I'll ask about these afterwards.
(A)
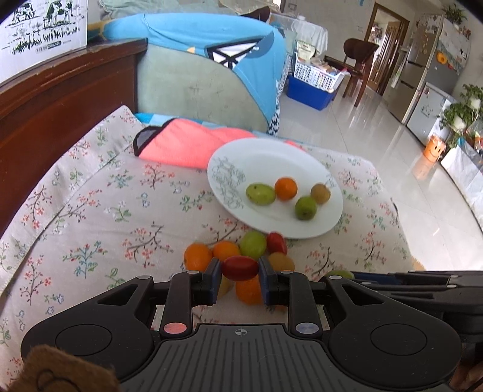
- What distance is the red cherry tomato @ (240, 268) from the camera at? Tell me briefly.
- I'd say 13.8 centimeters.
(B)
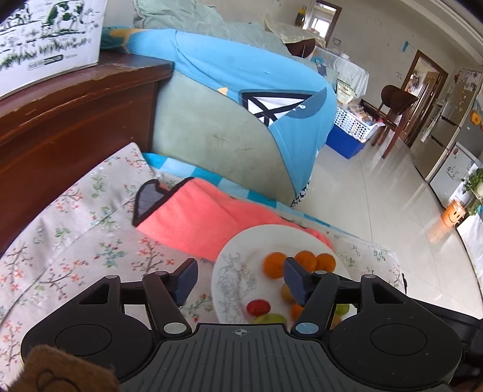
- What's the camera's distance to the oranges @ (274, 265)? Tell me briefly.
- About 27.0 centimeters.
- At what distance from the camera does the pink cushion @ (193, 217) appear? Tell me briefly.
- I'd say 28.5 centimeters.
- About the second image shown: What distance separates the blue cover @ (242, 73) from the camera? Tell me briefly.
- Its depth is about 30.5 centimeters.
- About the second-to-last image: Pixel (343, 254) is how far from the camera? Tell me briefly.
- Somewhere near 26.4 centimeters.
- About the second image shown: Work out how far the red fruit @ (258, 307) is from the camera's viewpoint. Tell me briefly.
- Looks like 22.2 centimeters.
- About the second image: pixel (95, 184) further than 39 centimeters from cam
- no
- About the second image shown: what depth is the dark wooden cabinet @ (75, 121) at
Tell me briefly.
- It's about 21.0 centimeters away.
